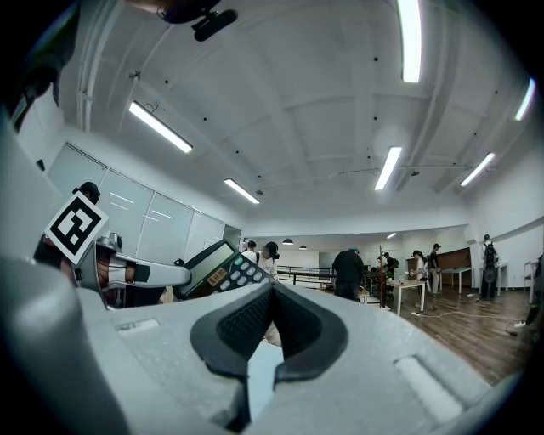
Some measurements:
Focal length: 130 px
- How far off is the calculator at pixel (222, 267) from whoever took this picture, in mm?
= 188
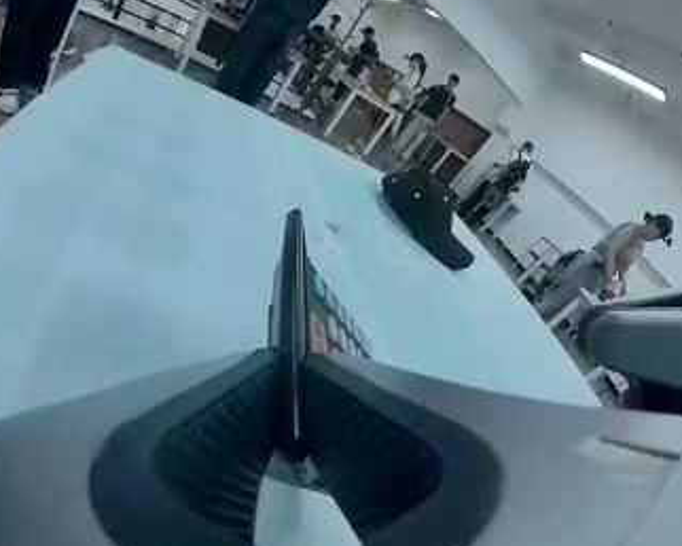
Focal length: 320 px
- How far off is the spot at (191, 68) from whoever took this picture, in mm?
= 2641
